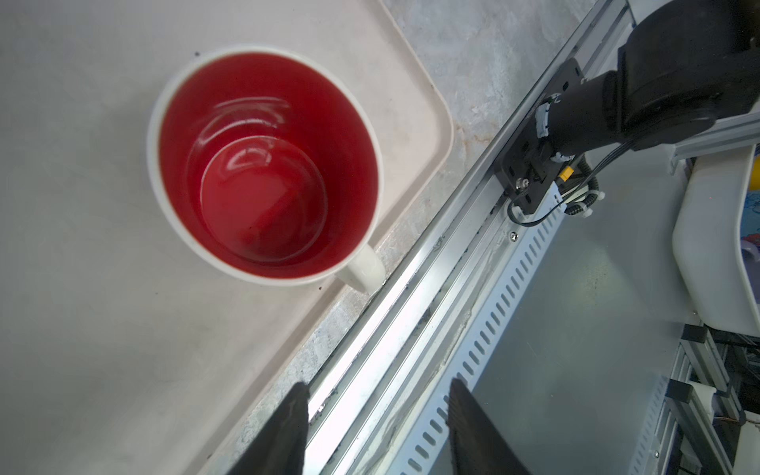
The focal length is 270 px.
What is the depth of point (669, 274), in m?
0.448
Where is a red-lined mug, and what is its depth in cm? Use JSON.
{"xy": [265, 165], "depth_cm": 16.3}
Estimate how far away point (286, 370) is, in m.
0.179
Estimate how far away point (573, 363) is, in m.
0.322
